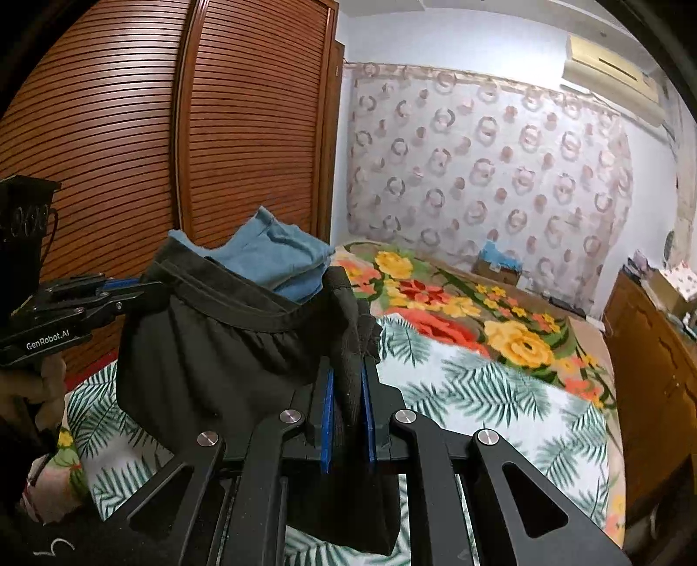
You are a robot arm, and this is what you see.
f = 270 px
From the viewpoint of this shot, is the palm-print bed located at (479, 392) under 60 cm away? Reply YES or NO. YES
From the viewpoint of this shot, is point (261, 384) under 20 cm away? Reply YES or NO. YES
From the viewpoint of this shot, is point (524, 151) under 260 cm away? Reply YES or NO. YES
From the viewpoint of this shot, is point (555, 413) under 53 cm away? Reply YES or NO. YES
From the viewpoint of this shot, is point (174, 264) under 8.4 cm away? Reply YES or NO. NO
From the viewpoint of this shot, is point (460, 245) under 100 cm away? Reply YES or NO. NO
